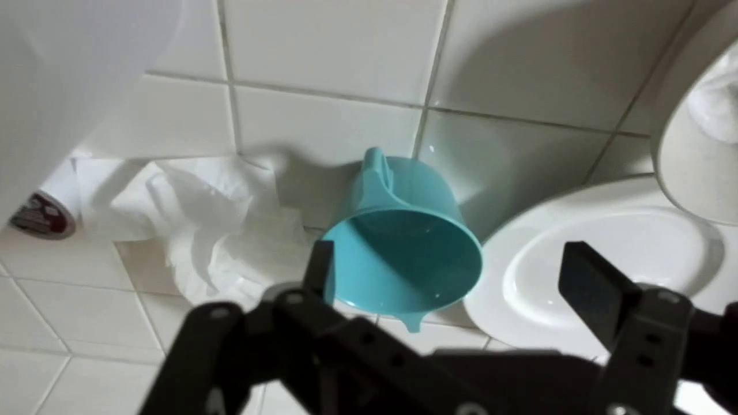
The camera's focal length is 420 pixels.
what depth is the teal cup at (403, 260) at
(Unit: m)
The z-distance from the camera to the teal cup at (403, 260) is 0.29 metres.
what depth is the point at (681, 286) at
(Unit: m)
The z-distance from the camera to the point at (681, 286) is 0.32 metres.
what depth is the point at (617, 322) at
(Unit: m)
The z-distance from the camera to the point at (617, 322) is 0.13 metres.
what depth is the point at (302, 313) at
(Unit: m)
The z-distance from the camera to the point at (302, 313) is 0.11 metres.
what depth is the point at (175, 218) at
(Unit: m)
The z-distance from the camera to the point at (175, 218) is 0.28 metres.
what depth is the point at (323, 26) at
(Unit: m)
The z-distance from the camera to the point at (323, 26) is 0.21 metres.
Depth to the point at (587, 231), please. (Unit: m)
Measured from the camera, the point at (587, 231) is 0.29 metres away.
